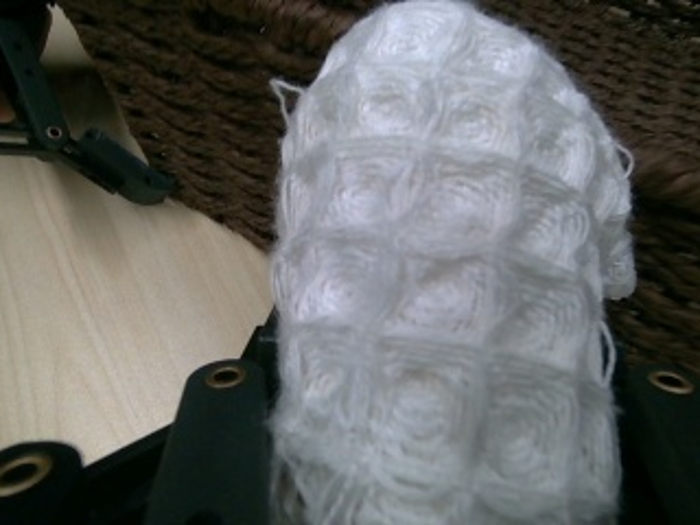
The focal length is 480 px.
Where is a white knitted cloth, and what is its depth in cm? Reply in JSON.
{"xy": [453, 257], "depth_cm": 6.4}
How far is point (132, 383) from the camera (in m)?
0.179
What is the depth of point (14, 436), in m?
0.169
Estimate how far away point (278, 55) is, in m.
0.124
